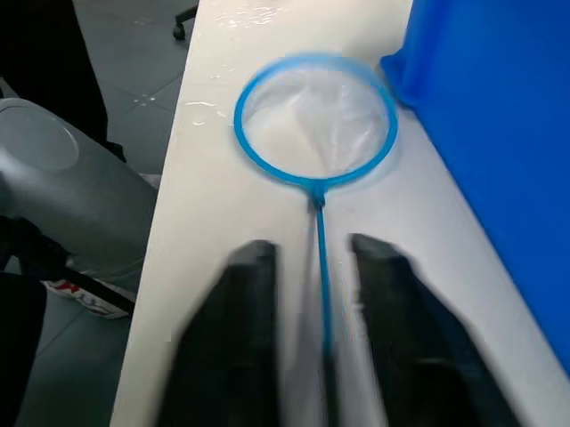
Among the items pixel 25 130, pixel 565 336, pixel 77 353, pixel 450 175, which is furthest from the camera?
pixel 77 353

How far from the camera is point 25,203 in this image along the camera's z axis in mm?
254

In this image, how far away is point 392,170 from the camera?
6.32 inches

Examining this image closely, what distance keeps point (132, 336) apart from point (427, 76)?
165 millimetres

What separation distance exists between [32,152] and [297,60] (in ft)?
0.675

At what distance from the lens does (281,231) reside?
145 mm

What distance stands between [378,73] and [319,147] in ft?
0.211

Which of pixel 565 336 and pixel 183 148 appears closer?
pixel 565 336

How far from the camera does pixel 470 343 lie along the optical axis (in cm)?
6.5

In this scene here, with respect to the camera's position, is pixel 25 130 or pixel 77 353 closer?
pixel 25 130

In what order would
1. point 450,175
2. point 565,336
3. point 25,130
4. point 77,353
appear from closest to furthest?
point 565,336 → point 450,175 → point 25,130 → point 77,353

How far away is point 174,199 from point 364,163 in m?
0.087

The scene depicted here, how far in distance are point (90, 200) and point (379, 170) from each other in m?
0.248

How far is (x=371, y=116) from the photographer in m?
0.171

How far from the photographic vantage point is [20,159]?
24.2 centimetres

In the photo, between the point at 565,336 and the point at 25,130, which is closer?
the point at 565,336

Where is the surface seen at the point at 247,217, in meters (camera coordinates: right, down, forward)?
(-0.016, 0.002, 0.151)

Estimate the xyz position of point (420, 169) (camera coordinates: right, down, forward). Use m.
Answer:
(0.063, -0.020, 0.161)

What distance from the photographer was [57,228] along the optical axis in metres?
0.284

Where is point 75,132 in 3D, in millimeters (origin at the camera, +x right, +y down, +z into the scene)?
(-179, -69, 295)

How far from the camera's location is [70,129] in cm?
29.2

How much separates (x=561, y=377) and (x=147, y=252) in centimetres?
15.9

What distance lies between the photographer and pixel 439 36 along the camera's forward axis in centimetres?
14.3
